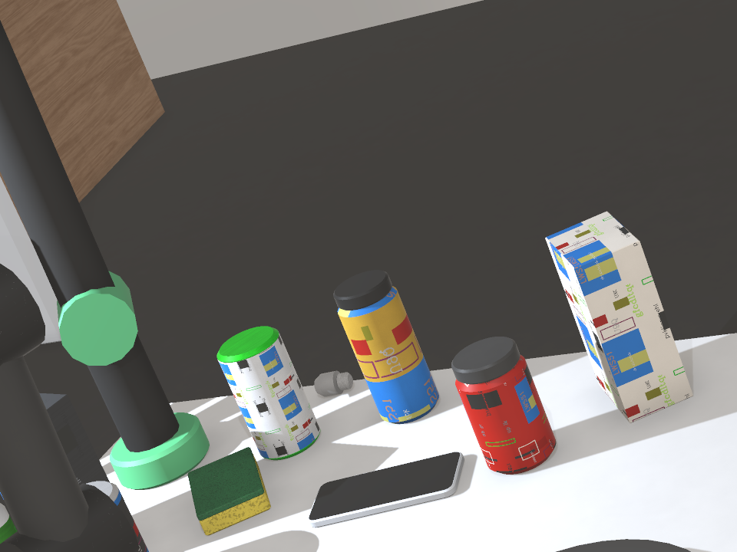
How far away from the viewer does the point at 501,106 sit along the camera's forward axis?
17.810 ft

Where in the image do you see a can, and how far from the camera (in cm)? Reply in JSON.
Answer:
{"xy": [269, 392], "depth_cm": 185.6}

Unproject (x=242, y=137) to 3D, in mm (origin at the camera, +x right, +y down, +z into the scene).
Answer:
(-409, -449, 6131)

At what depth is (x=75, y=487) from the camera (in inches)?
59.83

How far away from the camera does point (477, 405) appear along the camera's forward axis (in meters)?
1.66

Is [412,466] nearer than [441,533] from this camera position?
No

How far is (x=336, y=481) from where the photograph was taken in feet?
5.85

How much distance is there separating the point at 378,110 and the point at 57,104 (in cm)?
108.8

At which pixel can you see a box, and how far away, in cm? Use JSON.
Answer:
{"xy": [619, 316], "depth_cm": 165.9}

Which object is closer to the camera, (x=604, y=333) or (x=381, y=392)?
(x=604, y=333)

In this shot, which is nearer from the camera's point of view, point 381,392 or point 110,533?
point 110,533

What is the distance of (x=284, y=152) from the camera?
228.68 inches

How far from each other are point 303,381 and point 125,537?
262.7cm

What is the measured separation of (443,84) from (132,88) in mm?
1323

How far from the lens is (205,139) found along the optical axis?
247.20 inches

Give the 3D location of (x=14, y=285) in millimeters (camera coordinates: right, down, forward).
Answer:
(-271, 7, 1451)

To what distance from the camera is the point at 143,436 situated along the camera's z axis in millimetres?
1935

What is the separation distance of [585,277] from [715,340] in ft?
0.67

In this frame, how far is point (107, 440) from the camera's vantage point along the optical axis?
168.21 inches
